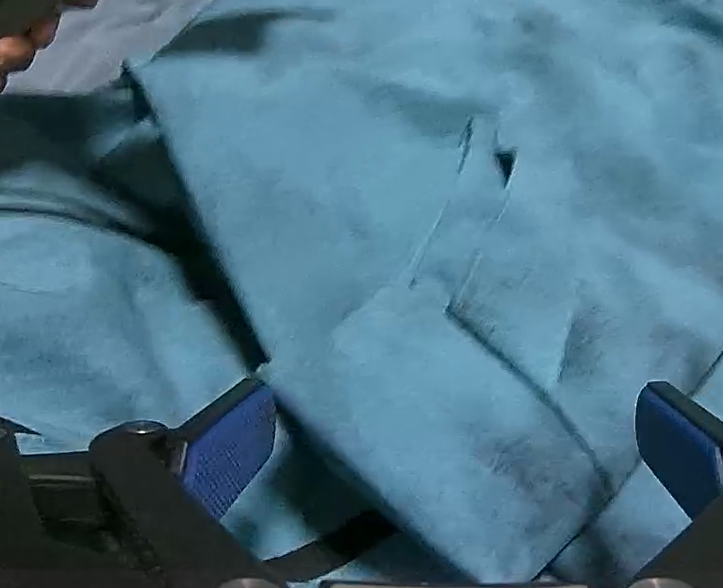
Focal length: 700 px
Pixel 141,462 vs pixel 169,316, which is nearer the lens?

pixel 141,462

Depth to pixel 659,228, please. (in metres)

0.300

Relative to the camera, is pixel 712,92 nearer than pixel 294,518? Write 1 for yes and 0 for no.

0

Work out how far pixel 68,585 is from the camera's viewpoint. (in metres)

0.060

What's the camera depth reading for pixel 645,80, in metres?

0.390

